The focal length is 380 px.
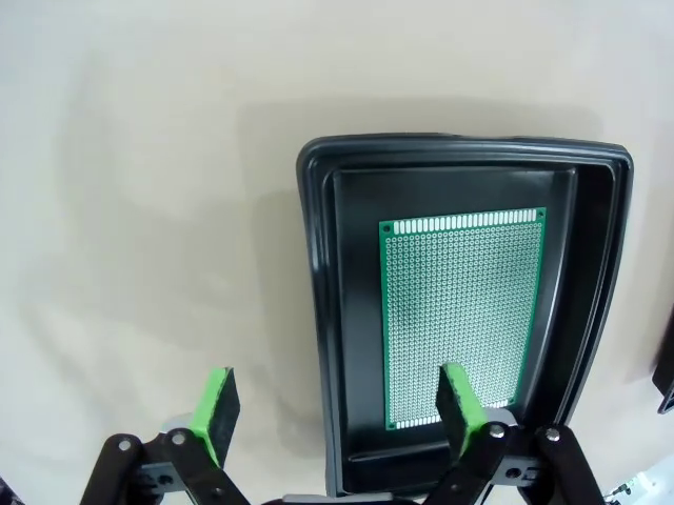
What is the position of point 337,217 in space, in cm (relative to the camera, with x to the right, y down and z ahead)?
(0.0, -1.6, 15.1)

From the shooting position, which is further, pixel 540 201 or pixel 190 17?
pixel 540 201

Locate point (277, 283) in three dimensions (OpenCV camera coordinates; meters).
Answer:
(-0.026, 0.011, 0.161)

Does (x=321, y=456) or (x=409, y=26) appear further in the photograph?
(x=321, y=456)

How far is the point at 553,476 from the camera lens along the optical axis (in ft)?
0.273

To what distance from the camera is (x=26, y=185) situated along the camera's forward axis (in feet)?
0.433

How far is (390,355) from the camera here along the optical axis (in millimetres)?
179

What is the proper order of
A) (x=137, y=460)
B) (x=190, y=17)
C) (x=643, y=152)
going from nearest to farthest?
1. (x=137, y=460)
2. (x=190, y=17)
3. (x=643, y=152)

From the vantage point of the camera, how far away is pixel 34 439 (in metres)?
0.191

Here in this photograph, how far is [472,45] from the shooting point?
5.11 inches

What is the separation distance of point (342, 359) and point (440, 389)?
0.165 feet

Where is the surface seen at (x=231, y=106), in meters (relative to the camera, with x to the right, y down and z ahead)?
(-0.040, -0.057, 0.132)

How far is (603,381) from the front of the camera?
21.0 cm

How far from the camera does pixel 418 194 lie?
151 mm

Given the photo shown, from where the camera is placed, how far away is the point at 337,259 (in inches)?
6.19

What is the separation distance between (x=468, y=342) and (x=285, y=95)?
142 millimetres

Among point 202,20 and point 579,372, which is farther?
point 579,372

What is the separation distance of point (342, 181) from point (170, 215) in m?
0.072

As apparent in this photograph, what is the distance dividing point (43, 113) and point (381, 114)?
0.147m

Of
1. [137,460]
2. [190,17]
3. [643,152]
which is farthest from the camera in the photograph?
[643,152]

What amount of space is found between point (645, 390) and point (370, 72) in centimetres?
31.7

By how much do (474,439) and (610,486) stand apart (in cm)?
38.1

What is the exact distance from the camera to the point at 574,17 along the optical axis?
0.125 m
